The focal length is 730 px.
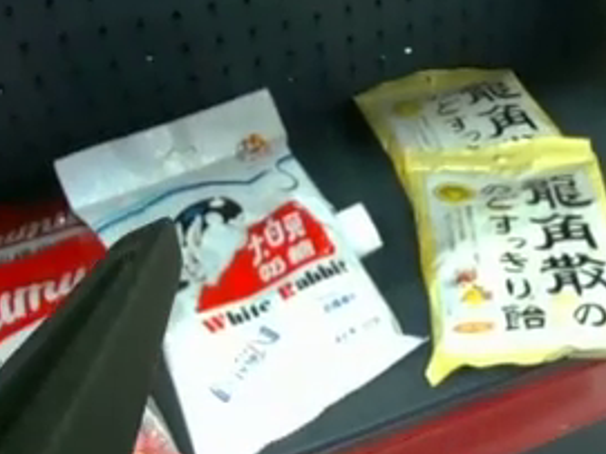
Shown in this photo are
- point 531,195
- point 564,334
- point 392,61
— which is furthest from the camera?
point 392,61

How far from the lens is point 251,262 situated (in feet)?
1.421

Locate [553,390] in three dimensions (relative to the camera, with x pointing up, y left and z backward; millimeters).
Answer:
(-94, -143, -399)

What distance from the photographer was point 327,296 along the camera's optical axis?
0.418m

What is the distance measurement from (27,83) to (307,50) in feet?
0.638

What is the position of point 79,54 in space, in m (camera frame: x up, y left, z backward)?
(0.113, 0.145, -0.524)

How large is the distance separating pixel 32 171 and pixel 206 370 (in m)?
0.248

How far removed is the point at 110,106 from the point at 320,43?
0.159 m

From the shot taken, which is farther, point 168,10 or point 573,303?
point 168,10

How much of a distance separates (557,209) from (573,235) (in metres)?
0.028

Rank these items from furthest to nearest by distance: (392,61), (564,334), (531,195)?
(392,61), (531,195), (564,334)

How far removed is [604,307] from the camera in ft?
1.316

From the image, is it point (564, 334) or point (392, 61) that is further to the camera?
point (392, 61)

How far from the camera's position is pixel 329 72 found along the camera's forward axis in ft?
1.927

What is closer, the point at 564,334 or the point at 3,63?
the point at 564,334

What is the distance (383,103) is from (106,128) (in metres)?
0.206

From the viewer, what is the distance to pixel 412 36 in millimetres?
588

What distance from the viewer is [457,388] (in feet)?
1.301

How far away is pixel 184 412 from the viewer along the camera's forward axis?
39.8 centimetres

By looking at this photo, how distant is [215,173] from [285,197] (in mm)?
53

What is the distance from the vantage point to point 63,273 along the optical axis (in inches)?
16.98

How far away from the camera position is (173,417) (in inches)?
15.75

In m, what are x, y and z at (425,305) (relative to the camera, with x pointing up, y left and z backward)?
(-0.048, -0.075, -0.437)
